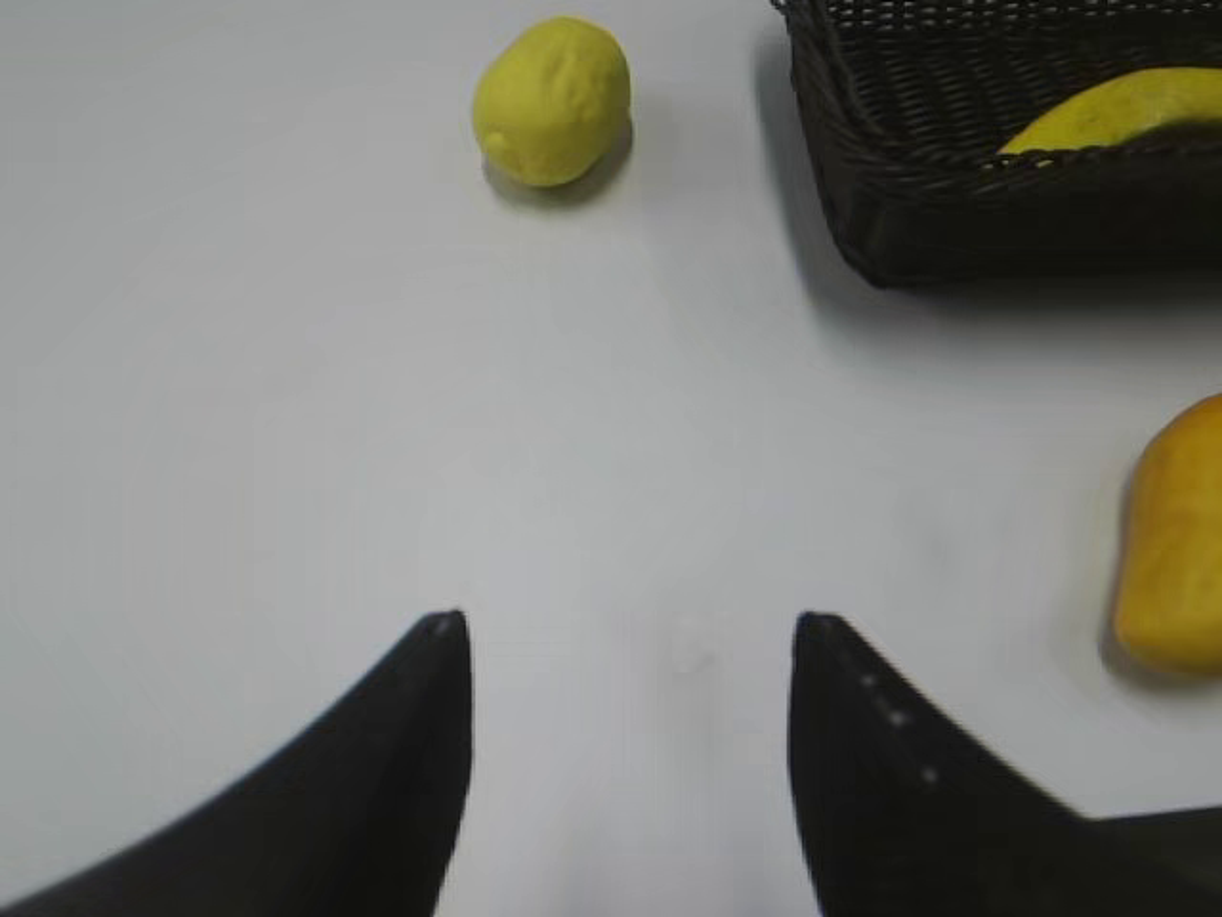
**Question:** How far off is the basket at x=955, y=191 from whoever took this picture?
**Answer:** 32.0 cm

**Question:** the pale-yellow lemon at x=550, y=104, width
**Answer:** 7.3 cm

